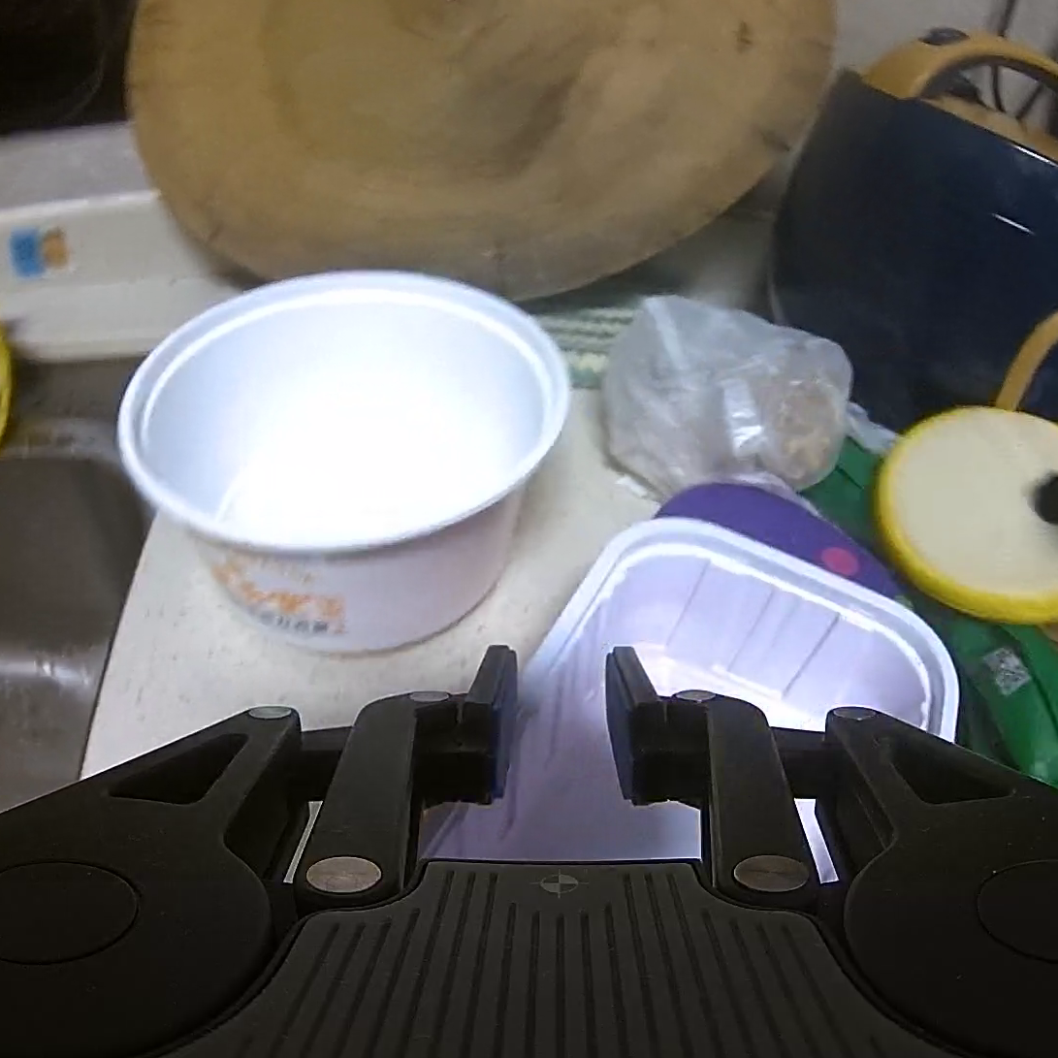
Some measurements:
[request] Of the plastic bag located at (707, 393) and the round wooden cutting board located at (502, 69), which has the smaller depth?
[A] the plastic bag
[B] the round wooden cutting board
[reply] [A]
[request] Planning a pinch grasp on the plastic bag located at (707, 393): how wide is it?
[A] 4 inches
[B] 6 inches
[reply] [A]
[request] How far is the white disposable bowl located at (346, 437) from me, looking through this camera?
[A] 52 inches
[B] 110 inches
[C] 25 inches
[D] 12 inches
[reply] [D]
